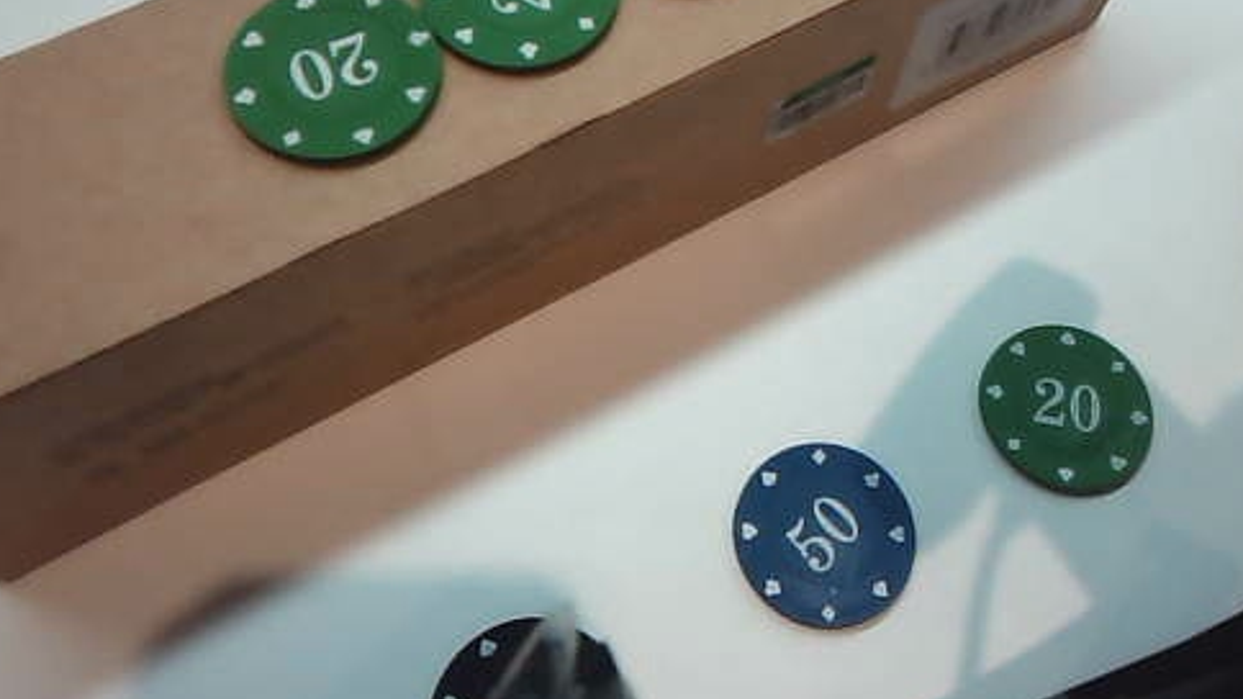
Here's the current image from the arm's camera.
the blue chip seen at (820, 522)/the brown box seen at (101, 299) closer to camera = brown box
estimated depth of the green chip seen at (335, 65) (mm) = 215
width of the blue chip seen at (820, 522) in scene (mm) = 39
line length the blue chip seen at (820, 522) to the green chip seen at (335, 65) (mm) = 137
